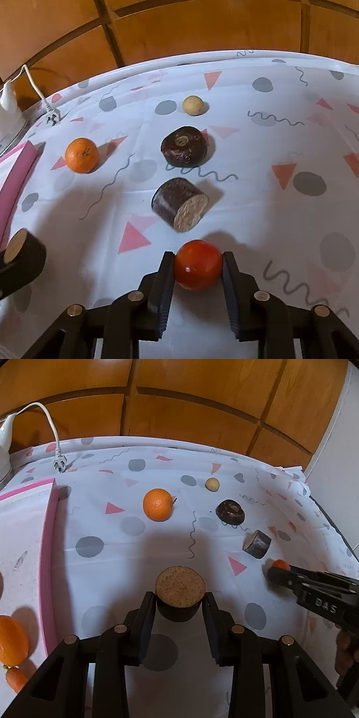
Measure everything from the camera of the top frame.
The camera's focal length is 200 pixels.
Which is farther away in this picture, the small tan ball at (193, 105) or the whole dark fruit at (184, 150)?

small tan ball

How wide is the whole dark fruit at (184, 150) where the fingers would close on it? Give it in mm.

40

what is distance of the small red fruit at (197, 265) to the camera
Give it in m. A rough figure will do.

0.11

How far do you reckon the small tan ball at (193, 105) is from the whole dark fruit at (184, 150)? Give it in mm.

89

